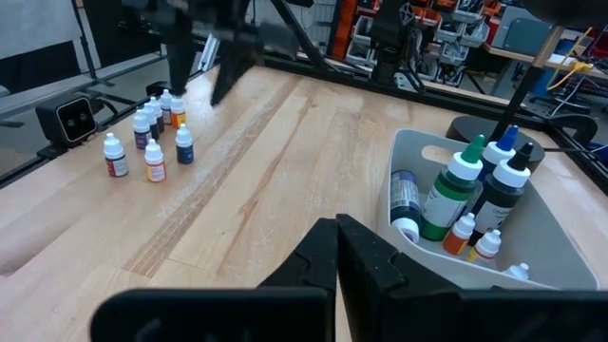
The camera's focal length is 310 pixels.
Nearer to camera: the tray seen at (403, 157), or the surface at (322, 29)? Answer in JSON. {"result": "tray seen at (403, 157)"}
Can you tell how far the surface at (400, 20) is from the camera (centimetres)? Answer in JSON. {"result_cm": 57.9}
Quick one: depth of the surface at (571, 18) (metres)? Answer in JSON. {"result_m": 0.394}
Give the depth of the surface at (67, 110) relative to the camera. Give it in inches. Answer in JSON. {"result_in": 13.6}
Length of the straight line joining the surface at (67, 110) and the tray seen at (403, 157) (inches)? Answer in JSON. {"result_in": 15.3}
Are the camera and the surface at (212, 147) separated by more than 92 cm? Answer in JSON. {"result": false}
